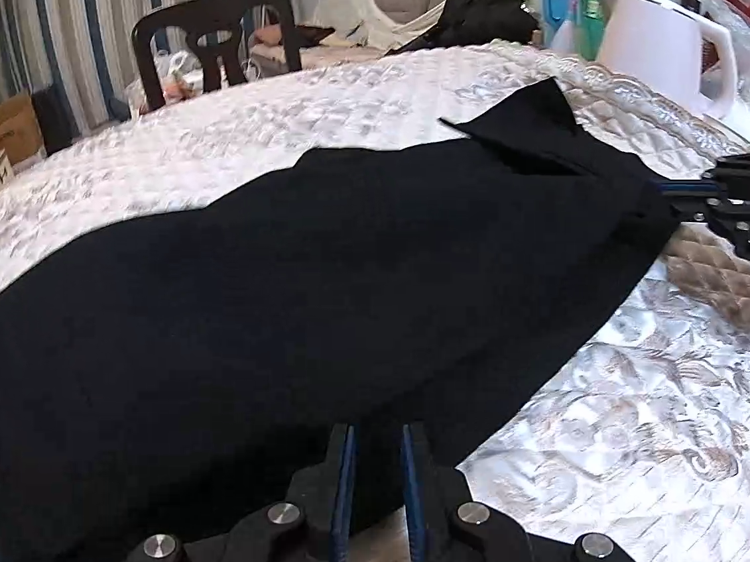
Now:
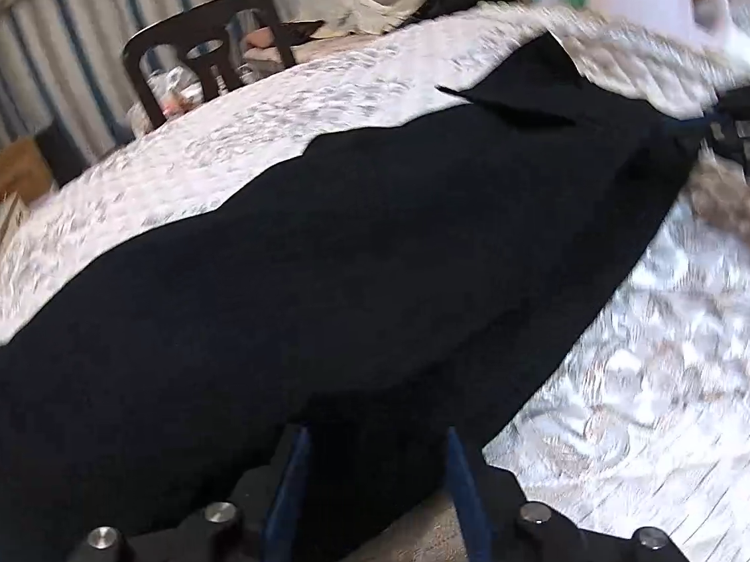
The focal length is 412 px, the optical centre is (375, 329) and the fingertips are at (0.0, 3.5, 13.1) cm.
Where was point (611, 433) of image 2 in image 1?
[560, 479]
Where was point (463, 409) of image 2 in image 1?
[437, 433]
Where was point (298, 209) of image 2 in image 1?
[294, 219]
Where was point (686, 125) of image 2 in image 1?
[674, 187]
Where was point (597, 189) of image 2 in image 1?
[583, 239]
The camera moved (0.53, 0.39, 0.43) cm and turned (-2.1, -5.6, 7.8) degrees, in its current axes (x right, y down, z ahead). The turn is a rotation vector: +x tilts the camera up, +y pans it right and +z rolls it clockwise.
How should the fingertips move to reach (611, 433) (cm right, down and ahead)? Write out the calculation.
Match in image 1: (560, 479)
Lens distortion: too large to triangulate
Estimated depth: about 12.2 cm
Right of the camera: about 8.2 cm
Down from the camera: about 3.6 cm
Offset = (right, down, depth) - fingertips = (8.2, 3.6, 12.2) - (0.0, 3.5, 13.1) = (8.2, 0.1, -0.9) cm
Would the fingertips close on that exact spot? no
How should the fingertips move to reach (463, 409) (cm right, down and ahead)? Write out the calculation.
Match in image 1: (437, 433)
Lens distortion: too large to triangulate
Estimated depth: about 13.1 cm
Right of the camera = (x - centre x) * depth / focal length = (463 - 375) * 13.1 / 412 = 2.8 cm
Down from the camera = (y - centre y) * depth / focal length = (409 - 329) * 13.1 / 412 = 2.5 cm
Offset = (right, down, depth) - fingertips = (2.8, 2.5, 13.1) - (0.0, 3.5, 13.1) = (2.8, -1.0, 0.0) cm
Would the fingertips close on that exact spot? maybe
